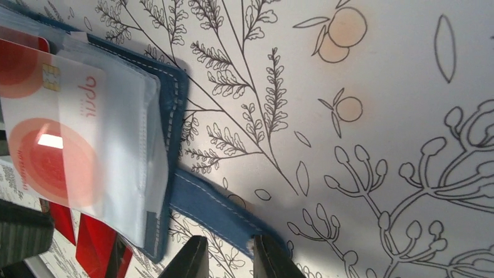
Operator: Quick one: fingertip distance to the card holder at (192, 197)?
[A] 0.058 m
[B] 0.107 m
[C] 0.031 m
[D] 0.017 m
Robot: C
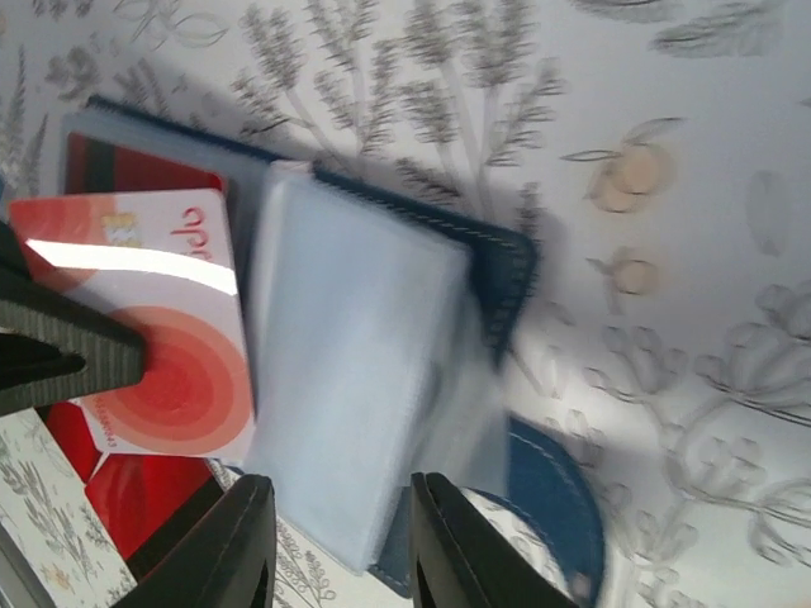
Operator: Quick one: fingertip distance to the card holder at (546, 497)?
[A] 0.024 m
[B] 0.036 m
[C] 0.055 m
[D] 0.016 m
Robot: C
